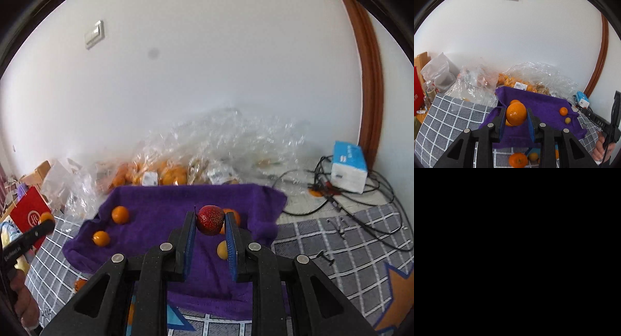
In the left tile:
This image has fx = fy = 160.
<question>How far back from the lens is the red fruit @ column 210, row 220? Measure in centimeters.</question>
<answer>Somewhere near 11.4 cm.</answer>
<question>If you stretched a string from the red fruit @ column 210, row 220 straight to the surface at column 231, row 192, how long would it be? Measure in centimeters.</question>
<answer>Looks like 17.7 cm.</answer>
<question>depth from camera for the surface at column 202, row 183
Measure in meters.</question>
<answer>Approximately 0.324 m.</answer>
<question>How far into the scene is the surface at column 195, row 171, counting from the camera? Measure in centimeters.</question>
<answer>Its depth is about 34.9 cm.</answer>
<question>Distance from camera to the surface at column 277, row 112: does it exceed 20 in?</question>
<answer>nope</answer>
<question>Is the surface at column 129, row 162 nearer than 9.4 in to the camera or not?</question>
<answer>nope</answer>
